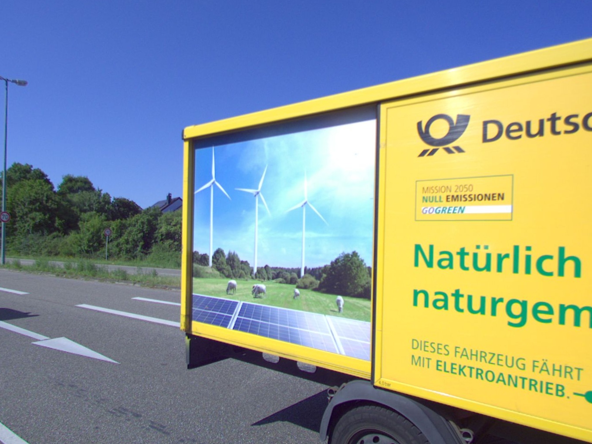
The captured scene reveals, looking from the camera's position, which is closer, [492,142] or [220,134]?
[492,142]

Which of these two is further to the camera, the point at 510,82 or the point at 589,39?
the point at 510,82

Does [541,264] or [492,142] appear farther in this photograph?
[492,142]

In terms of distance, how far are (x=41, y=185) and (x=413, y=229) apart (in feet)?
200

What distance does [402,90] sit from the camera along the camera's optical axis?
2.18 m

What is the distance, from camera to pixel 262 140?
2780 millimetres

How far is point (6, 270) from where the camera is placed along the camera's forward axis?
19392 mm

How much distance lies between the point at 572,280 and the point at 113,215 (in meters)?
69.1

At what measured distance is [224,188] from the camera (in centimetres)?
294

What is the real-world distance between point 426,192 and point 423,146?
8.3 inches

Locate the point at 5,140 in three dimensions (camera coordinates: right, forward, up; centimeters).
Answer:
(-1603, 2232, 440)

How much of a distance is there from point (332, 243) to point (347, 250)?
3.7 inches

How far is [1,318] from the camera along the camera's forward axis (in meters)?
7.71

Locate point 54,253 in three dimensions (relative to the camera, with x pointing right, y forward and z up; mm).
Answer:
(-25595, 43130, -3250)

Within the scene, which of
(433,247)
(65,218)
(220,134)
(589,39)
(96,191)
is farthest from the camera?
(96,191)

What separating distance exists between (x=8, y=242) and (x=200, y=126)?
63324 mm

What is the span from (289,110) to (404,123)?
695 millimetres

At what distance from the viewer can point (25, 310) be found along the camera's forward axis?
880 cm

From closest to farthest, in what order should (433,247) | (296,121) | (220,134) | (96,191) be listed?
1. (433,247)
2. (296,121)
3. (220,134)
4. (96,191)

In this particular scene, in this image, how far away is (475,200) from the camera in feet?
6.62

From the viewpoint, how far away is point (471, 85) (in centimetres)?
204

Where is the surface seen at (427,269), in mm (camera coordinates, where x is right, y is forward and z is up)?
(605, 2128, -220)

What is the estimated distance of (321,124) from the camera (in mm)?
2530
